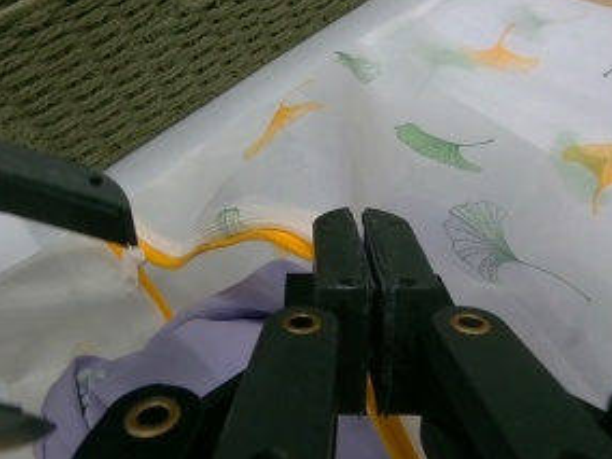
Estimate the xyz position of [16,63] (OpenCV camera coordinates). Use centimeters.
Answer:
(-16.6, -9.5, 26.8)

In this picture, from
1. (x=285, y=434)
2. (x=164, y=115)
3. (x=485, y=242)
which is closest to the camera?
(x=285, y=434)

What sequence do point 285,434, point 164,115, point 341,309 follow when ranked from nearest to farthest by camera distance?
point 285,434, point 341,309, point 164,115

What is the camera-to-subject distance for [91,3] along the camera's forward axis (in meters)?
0.275

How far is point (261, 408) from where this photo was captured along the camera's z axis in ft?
0.179

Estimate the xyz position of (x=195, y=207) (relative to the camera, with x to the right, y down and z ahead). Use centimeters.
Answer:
(-7.1, -1.4, 30.1)

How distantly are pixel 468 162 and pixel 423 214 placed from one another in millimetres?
48

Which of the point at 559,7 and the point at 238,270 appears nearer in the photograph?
the point at 238,270

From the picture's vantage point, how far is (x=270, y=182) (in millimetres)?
301

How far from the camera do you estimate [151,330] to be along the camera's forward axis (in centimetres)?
25.3

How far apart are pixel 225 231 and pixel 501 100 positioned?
20.1 centimetres

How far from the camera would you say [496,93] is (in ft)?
1.024

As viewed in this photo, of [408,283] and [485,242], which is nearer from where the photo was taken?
[408,283]

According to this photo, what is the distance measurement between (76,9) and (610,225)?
0.321 meters

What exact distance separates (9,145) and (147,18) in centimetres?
20.3

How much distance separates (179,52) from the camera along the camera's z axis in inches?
12.88

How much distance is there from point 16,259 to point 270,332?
0.977 ft

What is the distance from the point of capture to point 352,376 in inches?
3.12

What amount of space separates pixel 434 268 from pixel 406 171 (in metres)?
0.070

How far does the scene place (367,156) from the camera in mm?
300

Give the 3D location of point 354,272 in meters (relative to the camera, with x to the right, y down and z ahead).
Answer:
(0.009, 0.008, 0.082)

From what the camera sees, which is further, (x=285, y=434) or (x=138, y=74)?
(x=138, y=74)

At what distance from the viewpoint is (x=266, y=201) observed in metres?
0.292
